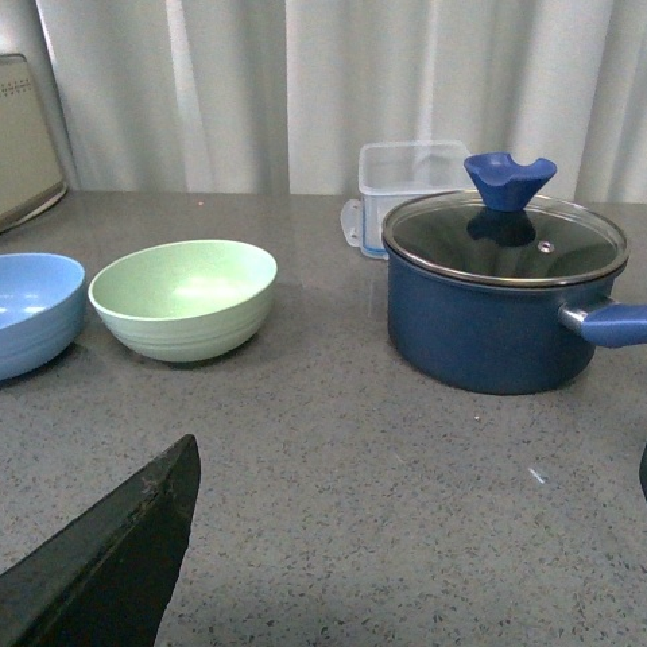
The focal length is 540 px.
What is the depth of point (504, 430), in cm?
33.8
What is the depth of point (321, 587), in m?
0.245
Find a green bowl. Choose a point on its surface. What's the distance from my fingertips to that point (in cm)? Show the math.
Where the fingertips would meet: pixel (408, 450), depth ≈ 10.0 cm
Green bowl: pixel (183, 297), depth ≈ 45.4 cm
Ahead = object depth - fingertip depth = 45.4 - 10.0 = 35.4 cm
Right of the fingertips ≈ -16.2 cm
Down from the fingertips ≈ -5.0 cm
Straight-line distance = sqrt(ahead^2 + right^2 + down^2) = sqrt(35.4^2 + (-16.2)^2 + (-5.0)^2) = 39.3 cm
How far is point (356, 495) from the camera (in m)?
0.292
